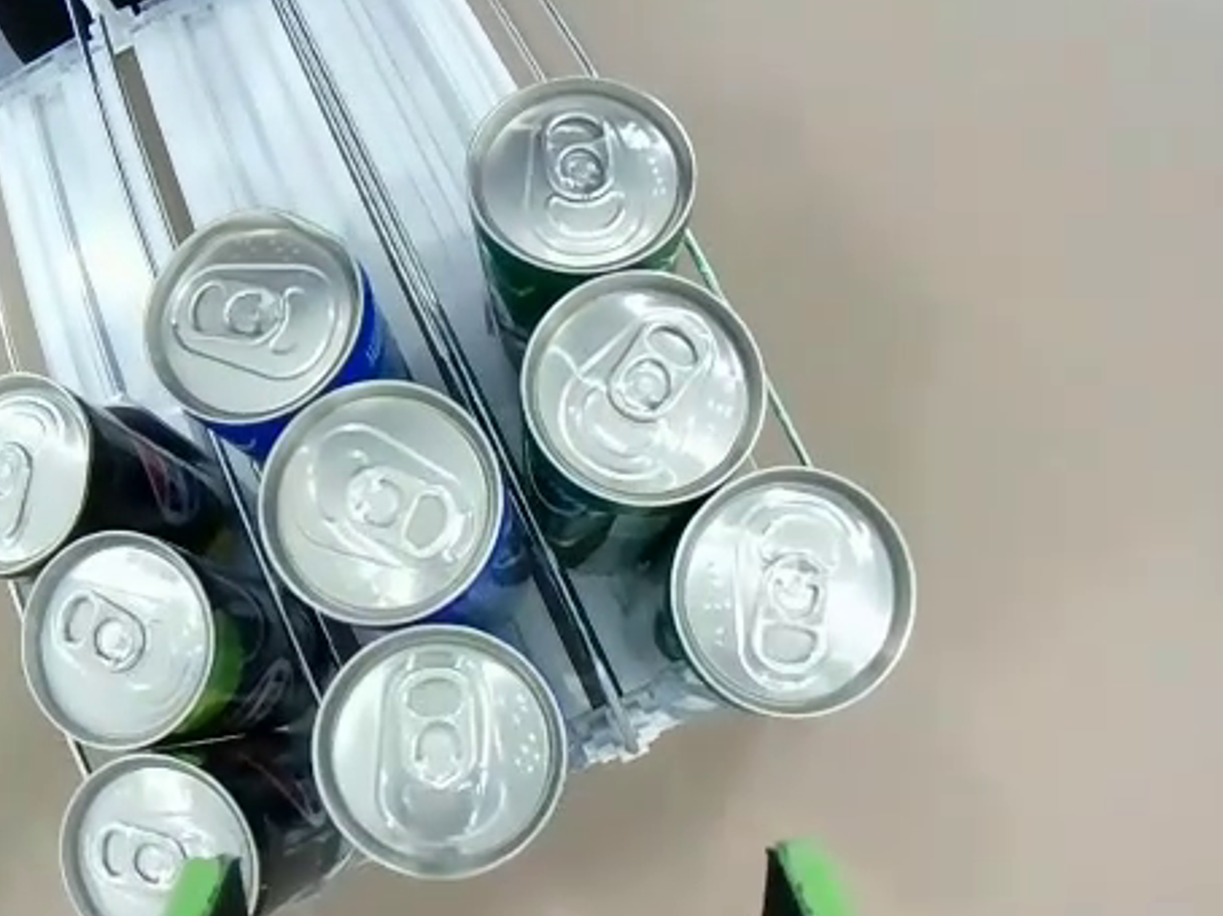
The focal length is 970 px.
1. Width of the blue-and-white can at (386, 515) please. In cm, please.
5.2 centimetres
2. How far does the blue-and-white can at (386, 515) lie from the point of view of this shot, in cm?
20.0 centimetres
